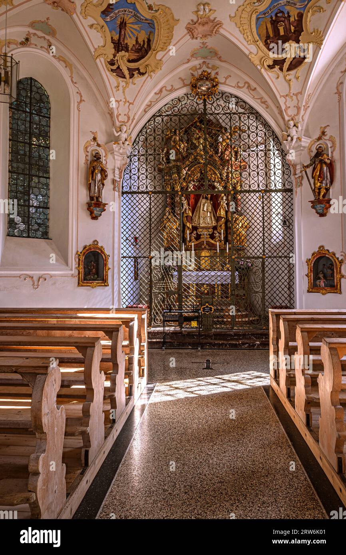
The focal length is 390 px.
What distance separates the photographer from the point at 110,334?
396 cm

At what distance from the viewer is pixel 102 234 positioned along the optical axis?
9.70 meters

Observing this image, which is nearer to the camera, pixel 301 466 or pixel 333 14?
pixel 301 466

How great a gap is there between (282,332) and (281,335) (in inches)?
3.0

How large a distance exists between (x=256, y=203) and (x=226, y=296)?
11.0 feet

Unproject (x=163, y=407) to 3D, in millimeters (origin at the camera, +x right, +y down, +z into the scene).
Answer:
(-109, 1508, 4535)

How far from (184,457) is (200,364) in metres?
3.72

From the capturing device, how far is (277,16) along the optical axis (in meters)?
8.59

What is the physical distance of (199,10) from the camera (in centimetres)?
852

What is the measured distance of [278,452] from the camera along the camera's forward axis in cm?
329

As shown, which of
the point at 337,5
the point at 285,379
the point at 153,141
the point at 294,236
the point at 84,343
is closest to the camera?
the point at 84,343

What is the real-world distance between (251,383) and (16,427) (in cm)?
407

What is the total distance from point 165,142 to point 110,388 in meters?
8.81

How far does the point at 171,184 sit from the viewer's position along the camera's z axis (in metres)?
11.0

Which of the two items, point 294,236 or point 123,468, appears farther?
point 294,236

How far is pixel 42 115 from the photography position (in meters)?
9.67

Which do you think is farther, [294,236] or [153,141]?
[153,141]

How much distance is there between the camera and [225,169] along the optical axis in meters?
11.3

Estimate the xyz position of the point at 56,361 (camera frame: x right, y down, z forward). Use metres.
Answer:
(-0.68, 0.50, 2.30)

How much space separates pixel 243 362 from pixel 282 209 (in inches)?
203

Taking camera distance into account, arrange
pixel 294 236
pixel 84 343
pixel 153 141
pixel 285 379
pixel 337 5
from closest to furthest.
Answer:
1. pixel 84 343
2. pixel 285 379
3. pixel 337 5
4. pixel 294 236
5. pixel 153 141

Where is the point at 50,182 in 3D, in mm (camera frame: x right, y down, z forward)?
(-3049, -2362, 9734)

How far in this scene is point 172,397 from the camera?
489cm
